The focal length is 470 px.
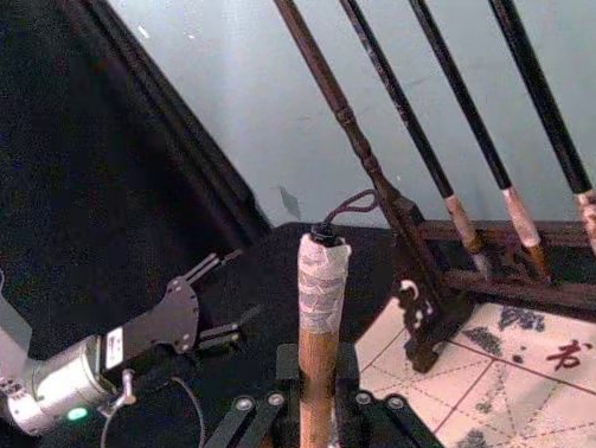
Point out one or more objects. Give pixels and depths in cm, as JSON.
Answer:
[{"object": "handle", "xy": [320, 317], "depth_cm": 13.3}]

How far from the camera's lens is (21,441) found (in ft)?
1.30

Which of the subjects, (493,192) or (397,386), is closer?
(397,386)

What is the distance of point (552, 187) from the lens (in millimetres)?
390

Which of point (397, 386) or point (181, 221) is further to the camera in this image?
point (181, 221)

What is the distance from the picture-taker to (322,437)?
16.0 centimetres

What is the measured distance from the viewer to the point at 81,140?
0.88 meters

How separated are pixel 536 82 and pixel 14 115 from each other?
895 mm

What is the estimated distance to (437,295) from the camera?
0.37 meters

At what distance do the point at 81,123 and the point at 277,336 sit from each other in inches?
23.47

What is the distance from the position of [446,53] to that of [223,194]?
2.540ft

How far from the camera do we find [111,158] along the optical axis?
35.40 inches

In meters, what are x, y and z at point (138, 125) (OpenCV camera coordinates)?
(-0.316, -0.196, 0.912)

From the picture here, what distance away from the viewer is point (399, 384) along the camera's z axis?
0.38 metres

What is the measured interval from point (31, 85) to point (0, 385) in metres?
0.66

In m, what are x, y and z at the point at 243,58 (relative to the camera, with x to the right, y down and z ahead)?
(-0.077, -0.234, 0.653)

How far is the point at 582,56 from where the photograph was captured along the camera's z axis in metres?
0.30

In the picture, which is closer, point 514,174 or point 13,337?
point 13,337
